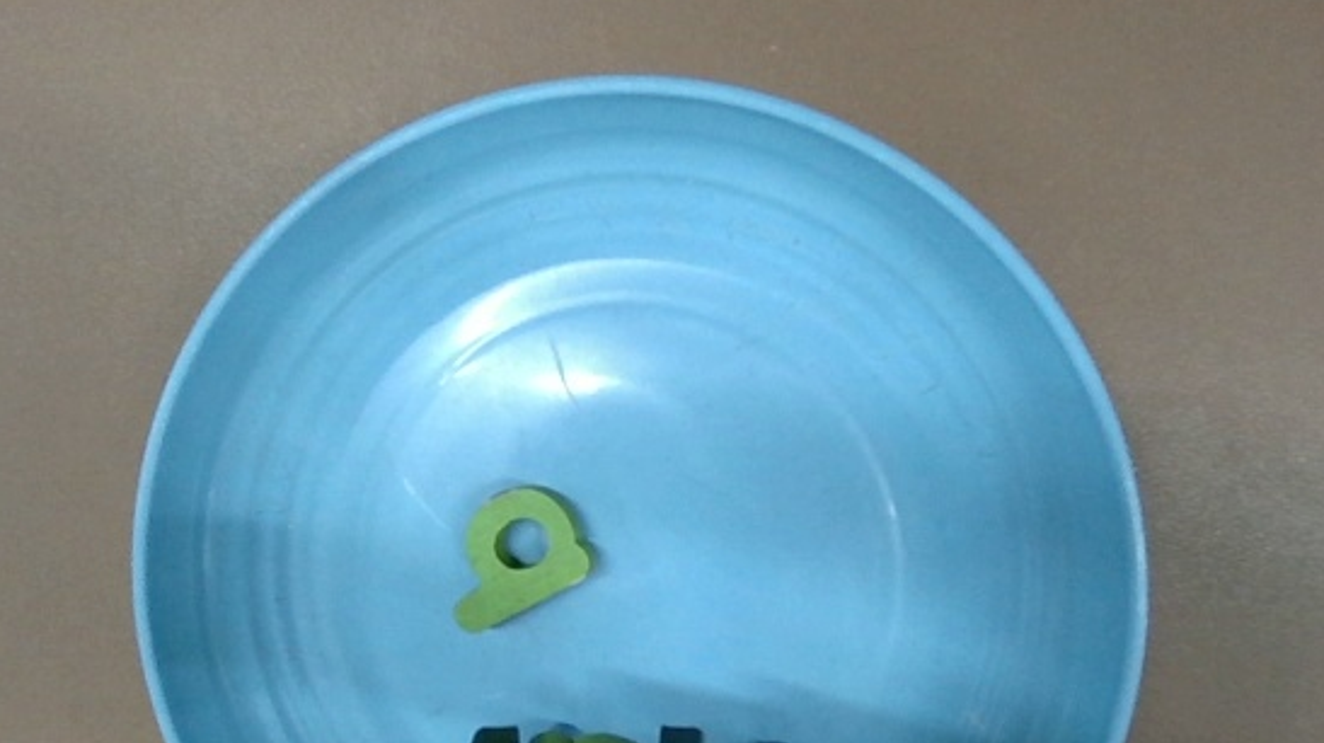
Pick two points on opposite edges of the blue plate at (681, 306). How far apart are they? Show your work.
Physical span ≈ 19.2 cm
Opposite edges: (147, 459), (1138, 513)
Apparent span = √((1138 - 147)² + (513 - 459)²) = 992 px
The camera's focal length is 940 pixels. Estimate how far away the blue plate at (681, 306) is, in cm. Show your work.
Distance from the camera = focal length × physical span / apparent span = 940 × 19.2 / 992 = 18.2 cm
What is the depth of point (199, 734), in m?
0.197
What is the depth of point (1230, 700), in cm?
19.9
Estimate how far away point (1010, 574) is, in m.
0.187
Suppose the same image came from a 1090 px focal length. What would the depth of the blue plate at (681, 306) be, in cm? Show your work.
Distance from the camera = focal length × physical span / apparent span = 1090 × 19.2 / 992 = 21.1 cm
